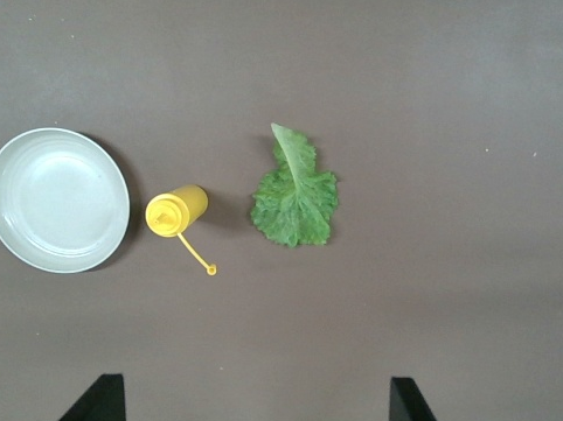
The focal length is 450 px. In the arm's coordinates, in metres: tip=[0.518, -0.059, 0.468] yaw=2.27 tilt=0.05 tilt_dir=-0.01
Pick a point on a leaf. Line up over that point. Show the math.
Leaf: pixel (294, 197)
Where the gripper would land: (291, 215)
Error right in the image ≈ 0.005 m
Error up in the image ≈ 0.025 m
Image right, in the arm's axes = (cos(yaw), sin(yaw)) = (cos(2.27), sin(2.27)) = (-0.644, 0.765)
Image up, in the arm's axes = (-sin(yaw), cos(yaw)) = (-0.765, -0.644)
Move = error right · image right + error up · image up = 0.005 · (-0.644, 0.765) + 0.025 · (-0.765, -0.644) = (-0.022, -0.012) m
Target = tip + move = (0.518, -0.059) + (-0.022, -0.012) = (0.496, -0.071) m
Length of the move = √((-0.022)² + (-0.012)²) = 0.025 m
Already lined up (within 0.02 m)? 0.025 ≥ 0.02, so no
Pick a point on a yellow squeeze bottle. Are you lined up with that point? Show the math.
Yellow squeeze bottle: pixel (173, 210)
Where the gripper would land: (291, 215)
Error right in the image ≈ -0.121 m
Error up in the image ≈ 0.025 m
Image right, in the arm's axes = (cos(yaw), sin(yaw)) = (cos(2.27), sin(2.27)) = (-0.644, 0.765)
Image up, in the arm's axes = (-sin(yaw), cos(yaw)) = (-0.765, -0.644)
Move = error right · image right + error up · image up = -0.121 · (-0.644, 0.765) + 0.025 · (-0.765, -0.644) = (0.059, -0.109) m
Target = tip + move = (0.518, -0.059) + (0.059, -0.109) = (0.577, -0.168) m
Length of the move = √(0.059² + (-0.109)²) = 0.124 m
Lined up (within 0.02 m)? 0.124 ≥ 0.02, so no
